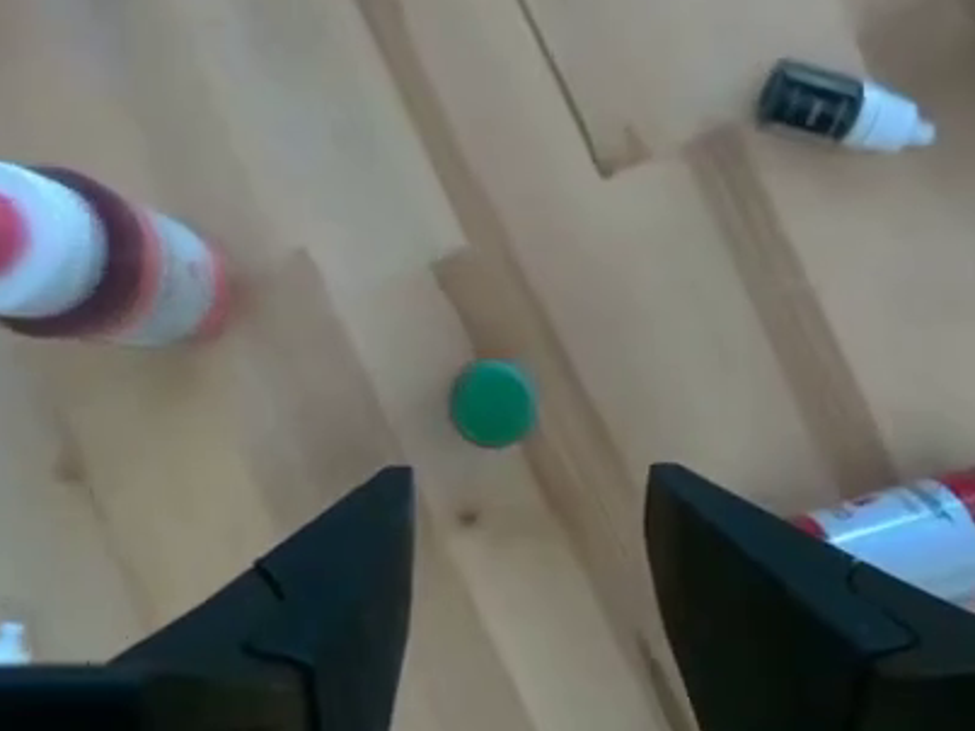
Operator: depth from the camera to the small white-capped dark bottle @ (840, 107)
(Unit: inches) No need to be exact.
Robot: Maybe 9in.
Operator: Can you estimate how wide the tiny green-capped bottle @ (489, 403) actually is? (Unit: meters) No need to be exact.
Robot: Roughly 0.02m.
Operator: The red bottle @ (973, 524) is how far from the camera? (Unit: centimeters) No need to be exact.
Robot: Close to 20cm.
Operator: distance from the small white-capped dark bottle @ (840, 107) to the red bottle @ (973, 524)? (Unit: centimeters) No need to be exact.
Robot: Somewhere around 12cm.
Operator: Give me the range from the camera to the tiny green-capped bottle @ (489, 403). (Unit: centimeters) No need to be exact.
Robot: Looks like 18cm.
